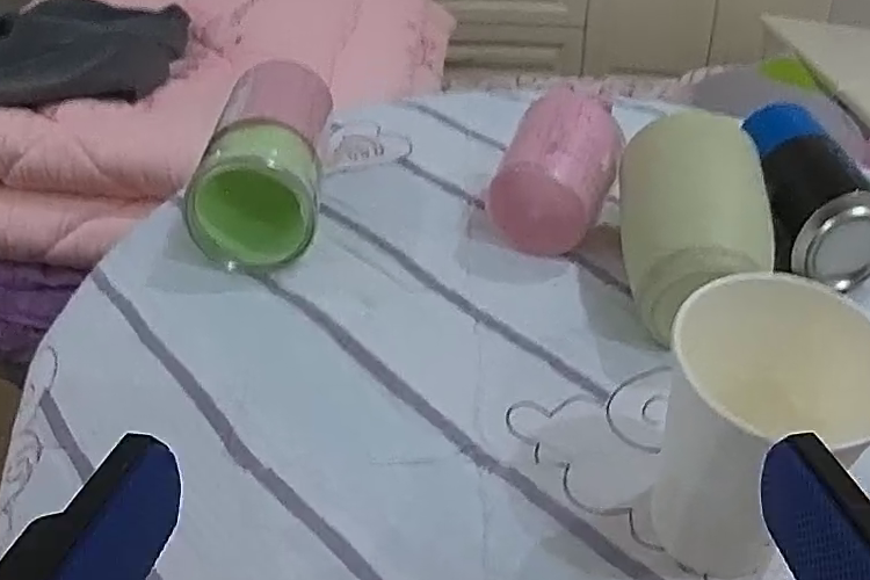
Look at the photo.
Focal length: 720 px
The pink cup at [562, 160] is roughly 55 millimetres across.
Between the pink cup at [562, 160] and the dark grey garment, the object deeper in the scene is the dark grey garment.
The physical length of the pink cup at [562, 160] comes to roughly 96 millimetres.
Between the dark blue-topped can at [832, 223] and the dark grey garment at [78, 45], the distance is 1026 millimetres.
